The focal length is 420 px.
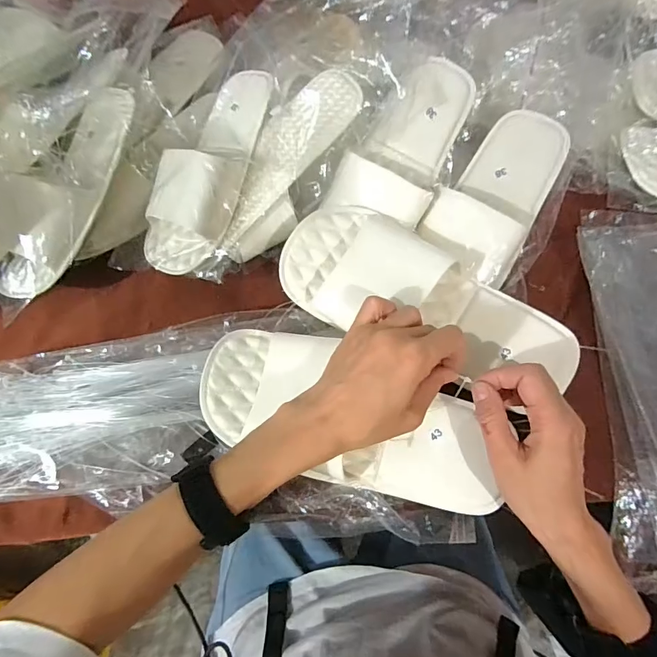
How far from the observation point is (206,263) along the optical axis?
16.43 inches

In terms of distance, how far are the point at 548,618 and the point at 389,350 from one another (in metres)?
0.256

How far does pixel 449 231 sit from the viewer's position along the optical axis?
15.83 inches

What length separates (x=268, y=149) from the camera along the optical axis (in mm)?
431

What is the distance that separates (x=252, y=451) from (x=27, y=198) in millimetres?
325

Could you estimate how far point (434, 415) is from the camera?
34.2 cm

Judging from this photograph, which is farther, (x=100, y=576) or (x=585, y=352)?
(x=585, y=352)

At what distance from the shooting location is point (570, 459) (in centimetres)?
27.1

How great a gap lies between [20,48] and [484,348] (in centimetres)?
53.8

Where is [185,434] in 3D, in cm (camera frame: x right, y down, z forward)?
(-12.7, 9.6, 36.1)

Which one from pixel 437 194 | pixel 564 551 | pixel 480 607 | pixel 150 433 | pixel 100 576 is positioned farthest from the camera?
pixel 480 607

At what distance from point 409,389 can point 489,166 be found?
0.282m

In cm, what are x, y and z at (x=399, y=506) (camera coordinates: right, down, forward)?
(6.1, 15.4, 34.4)

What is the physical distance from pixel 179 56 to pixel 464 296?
47.0 cm

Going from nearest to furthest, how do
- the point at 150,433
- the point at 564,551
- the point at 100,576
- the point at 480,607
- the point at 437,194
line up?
the point at 100,576
the point at 564,551
the point at 150,433
the point at 437,194
the point at 480,607

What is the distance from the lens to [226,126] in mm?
457

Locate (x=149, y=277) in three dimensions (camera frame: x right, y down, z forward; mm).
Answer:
(-191, -51, 449)

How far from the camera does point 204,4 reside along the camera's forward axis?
2.410 feet

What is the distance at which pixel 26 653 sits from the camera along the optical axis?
209 mm

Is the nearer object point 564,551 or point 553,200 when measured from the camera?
point 564,551

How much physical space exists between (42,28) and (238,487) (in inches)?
20.17

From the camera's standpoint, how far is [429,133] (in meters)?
0.420
